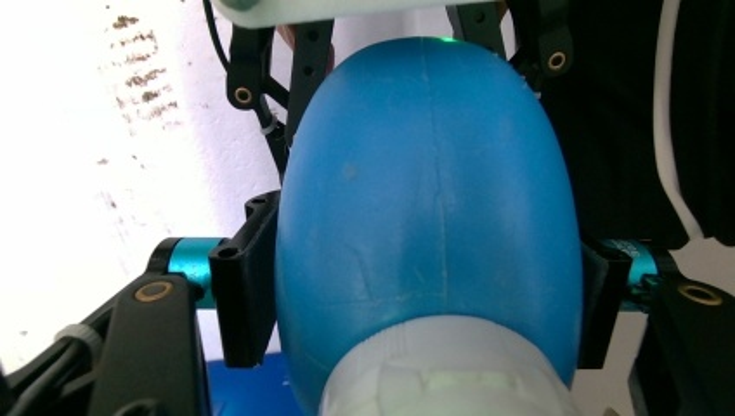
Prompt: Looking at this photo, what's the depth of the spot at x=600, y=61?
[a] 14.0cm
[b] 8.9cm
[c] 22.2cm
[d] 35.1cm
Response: d

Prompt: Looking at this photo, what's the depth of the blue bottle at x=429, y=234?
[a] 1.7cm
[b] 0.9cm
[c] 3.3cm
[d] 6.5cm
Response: d

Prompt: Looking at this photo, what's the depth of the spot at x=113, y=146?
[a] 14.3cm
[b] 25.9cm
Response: b

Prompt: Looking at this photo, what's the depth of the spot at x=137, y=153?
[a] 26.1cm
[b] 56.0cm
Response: a

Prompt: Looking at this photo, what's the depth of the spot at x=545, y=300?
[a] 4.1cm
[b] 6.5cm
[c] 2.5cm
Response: b

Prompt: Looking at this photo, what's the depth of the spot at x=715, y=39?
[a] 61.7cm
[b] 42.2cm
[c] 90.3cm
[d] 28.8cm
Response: d

